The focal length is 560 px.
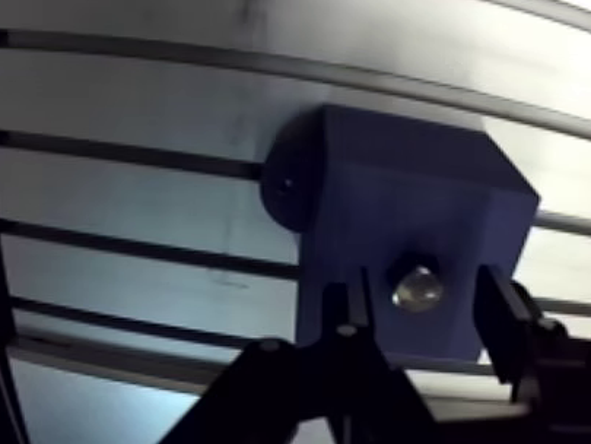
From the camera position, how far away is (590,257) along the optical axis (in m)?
0.269

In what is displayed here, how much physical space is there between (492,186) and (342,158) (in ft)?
0.168

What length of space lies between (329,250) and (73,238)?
0.158 meters

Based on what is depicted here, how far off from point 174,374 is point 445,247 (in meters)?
0.188

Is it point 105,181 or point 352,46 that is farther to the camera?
point 105,181

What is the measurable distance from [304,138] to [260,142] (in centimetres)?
2.1

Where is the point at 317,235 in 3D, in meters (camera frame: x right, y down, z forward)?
(0.007, 0.004, 0.181)

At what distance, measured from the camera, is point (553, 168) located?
0.812 ft

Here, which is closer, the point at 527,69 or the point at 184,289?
the point at 527,69

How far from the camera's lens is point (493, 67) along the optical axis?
22.7 cm

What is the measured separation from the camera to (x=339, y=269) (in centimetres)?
18.7

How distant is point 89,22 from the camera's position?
0.222 m

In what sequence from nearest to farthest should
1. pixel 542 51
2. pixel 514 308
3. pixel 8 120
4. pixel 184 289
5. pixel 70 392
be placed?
pixel 514 308 → pixel 542 51 → pixel 8 120 → pixel 184 289 → pixel 70 392

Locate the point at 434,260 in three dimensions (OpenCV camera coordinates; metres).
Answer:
(0.046, 0.013, 0.184)

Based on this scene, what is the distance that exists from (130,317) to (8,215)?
0.291 feet

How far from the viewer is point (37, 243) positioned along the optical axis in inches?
10.84

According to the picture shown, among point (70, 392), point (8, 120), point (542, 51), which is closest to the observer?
point (542, 51)

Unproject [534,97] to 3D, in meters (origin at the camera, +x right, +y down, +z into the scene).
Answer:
(0.107, -0.057, 0.232)

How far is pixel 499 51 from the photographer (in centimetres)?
22.4

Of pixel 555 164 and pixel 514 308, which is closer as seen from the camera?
pixel 514 308

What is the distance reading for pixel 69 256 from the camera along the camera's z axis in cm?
27.8

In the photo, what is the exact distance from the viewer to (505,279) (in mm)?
160

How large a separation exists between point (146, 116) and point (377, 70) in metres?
0.103
